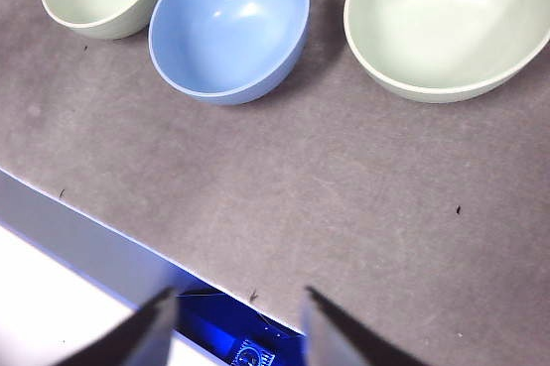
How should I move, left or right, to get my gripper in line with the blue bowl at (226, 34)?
left
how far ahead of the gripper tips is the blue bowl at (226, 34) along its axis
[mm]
332
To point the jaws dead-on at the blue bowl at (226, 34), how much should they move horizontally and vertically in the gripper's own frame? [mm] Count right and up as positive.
[-11, 76]
